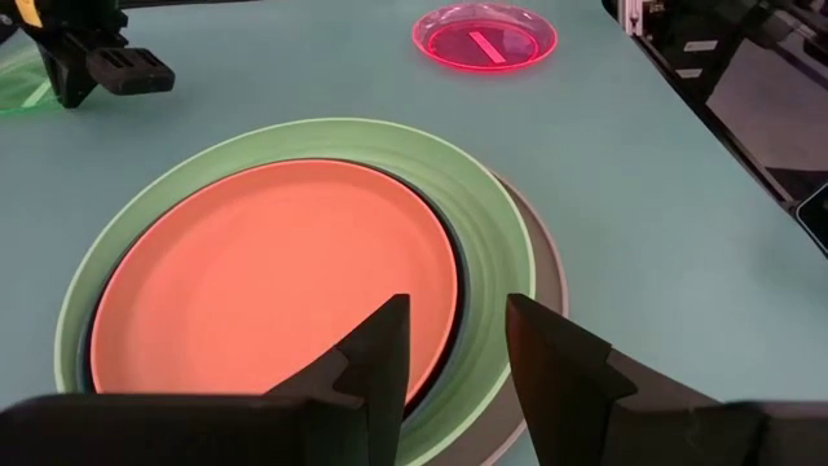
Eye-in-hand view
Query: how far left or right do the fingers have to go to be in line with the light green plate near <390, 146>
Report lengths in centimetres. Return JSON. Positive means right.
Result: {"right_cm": -3.1}
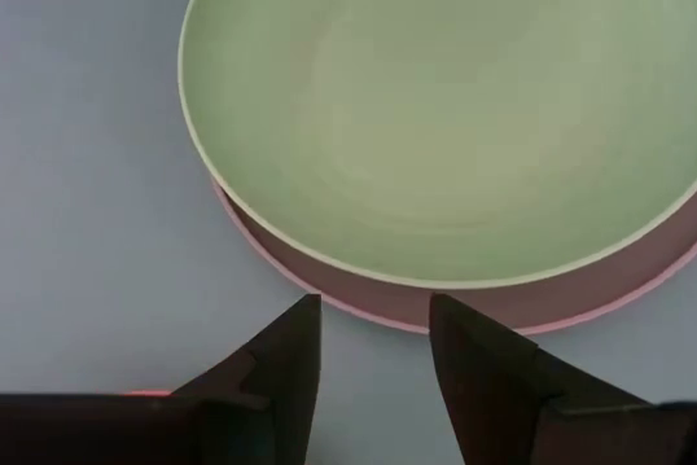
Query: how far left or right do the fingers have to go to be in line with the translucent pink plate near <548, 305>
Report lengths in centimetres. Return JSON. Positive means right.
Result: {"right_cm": 7.6}
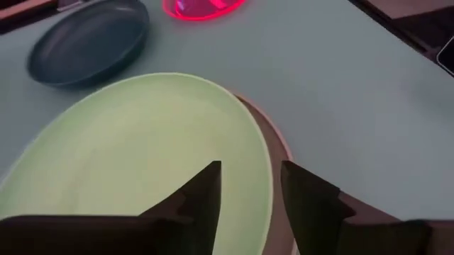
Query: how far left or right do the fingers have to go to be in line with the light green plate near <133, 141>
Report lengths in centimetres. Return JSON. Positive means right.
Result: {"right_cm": -11.4}
